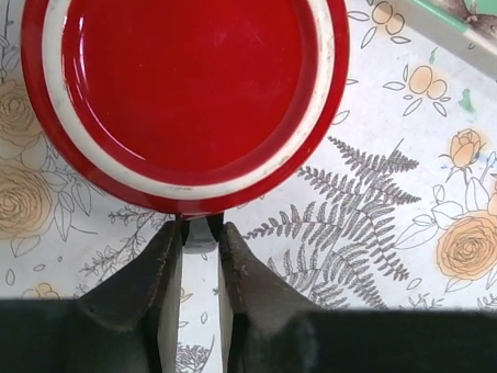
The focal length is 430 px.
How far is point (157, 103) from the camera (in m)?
0.102
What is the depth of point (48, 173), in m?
0.193
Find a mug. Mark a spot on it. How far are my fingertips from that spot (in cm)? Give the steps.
Where the fingertips would meet: pixel (199, 233), depth ≈ 14.9 cm
Mug: pixel (184, 33), depth ≈ 9.9 cm
Ahead = object depth − fingertip depth = 9.9 − 14.9 = -5.0 cm
Right of the fingertips ≈ -0.3 cm
Down from the fingertips ≈ -5.3 cm
Straight-line distance = √(ahead² + right² + down²) = √((-5.0)² + (-0.3)² + (-5.3)²) = 7.3 cm
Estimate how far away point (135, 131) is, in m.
0.103
